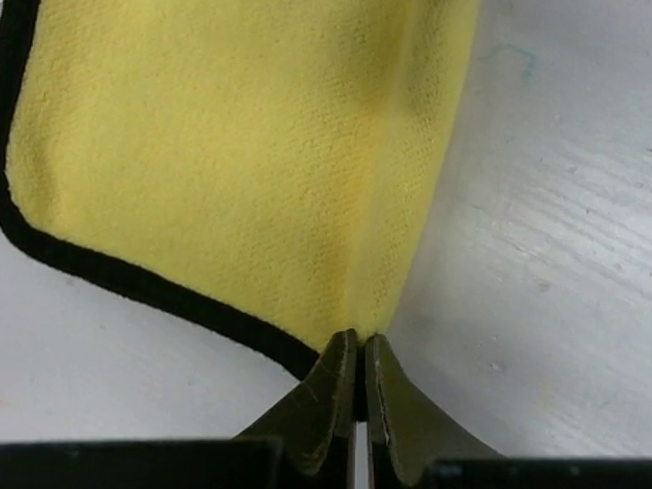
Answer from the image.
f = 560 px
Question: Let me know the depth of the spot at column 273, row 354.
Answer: Maybe 0.166 metres.

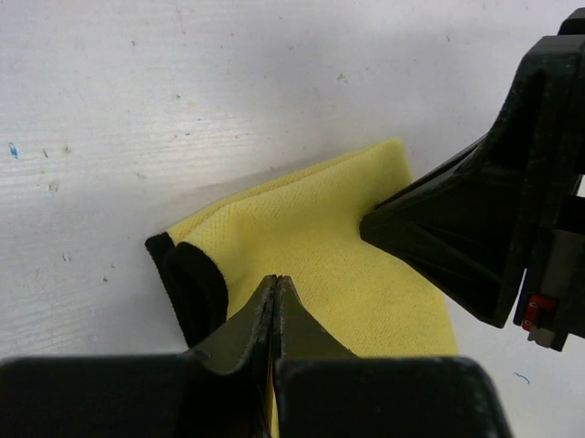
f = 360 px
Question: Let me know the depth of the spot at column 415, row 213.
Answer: Maybe 0.158 metres.

